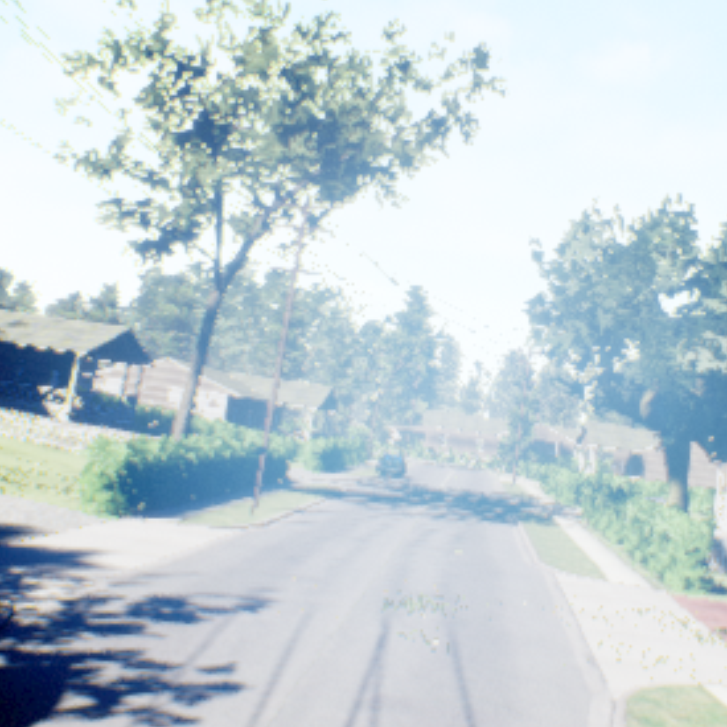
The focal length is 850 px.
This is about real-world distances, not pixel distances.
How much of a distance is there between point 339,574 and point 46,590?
6961 millimetres

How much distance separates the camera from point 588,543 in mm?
33645

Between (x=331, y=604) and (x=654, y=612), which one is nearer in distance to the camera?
(x=331, y=604)

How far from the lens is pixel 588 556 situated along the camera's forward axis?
2936 cm

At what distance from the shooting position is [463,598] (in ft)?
64.7

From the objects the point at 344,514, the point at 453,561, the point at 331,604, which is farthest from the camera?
the point at 344,514

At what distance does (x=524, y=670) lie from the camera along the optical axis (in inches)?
556

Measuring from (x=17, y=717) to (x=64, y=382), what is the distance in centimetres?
5812

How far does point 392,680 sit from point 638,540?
18988 mm

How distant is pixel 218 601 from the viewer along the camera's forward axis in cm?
1693

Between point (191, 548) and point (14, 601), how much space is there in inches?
284

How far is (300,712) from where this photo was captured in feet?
36.9

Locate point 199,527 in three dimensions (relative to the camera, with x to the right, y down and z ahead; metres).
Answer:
(-4.48, 4.69, 26.12)

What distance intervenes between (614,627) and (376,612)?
5.16 metres

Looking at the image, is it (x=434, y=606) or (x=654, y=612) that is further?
(x=654, y=612)

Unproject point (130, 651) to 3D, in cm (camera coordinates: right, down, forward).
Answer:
(-319, 410, 1325)

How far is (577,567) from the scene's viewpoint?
86.6 feet

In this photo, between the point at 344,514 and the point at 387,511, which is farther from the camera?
the point at 387,511

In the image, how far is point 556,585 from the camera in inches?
902

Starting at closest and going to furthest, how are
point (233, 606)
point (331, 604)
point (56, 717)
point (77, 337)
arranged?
point (56, 717), point (233, 606), point (331, 604), point (77, 337)

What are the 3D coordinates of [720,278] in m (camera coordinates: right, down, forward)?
(13.86, -3.22, 30.76)

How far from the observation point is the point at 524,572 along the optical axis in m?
24.7

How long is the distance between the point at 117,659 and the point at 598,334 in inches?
883
